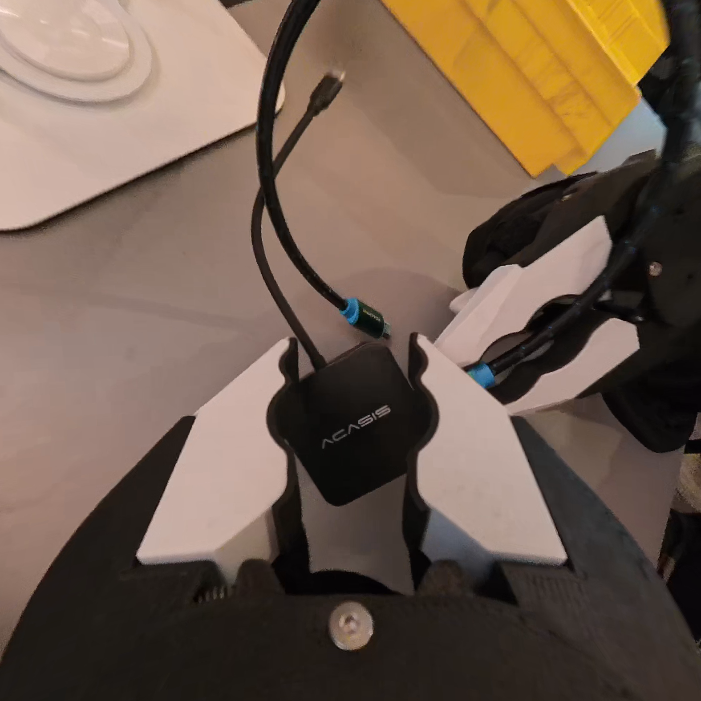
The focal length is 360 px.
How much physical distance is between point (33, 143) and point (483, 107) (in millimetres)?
363

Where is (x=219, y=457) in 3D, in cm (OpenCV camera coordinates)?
(-2.9, 2.5, 7.8)

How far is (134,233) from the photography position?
0.704ft

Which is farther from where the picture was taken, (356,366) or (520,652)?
(356,366)

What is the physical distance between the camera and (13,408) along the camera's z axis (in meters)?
0.169

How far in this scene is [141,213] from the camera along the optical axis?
219 mm

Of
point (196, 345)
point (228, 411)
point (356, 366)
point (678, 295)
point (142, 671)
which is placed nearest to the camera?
point (142, 671)

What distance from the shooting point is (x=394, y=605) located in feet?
0.158

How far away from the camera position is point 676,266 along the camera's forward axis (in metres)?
0.160

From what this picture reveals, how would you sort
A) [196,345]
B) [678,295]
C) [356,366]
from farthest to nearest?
1. [196,345]
2. [678,295]
3. [356,366]

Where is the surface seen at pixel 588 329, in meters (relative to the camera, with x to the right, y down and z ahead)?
(0.107, -0.008, 0.162)

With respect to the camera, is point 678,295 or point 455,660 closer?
point 455,660

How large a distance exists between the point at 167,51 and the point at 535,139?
313mm

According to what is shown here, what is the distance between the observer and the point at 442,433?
85 millimetres

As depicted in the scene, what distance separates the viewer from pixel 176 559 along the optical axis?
58 mm

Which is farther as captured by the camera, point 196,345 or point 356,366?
point 196,345

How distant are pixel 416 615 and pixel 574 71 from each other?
0.403 metres

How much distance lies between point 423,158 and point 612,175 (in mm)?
209

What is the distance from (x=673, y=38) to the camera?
0.104 metres

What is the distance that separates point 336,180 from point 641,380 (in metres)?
0.334

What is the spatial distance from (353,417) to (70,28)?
27.8 centimetres

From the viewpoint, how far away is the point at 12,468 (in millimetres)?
162

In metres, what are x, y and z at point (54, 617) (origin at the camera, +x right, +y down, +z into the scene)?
(-0.044, 0.040, 0.051)
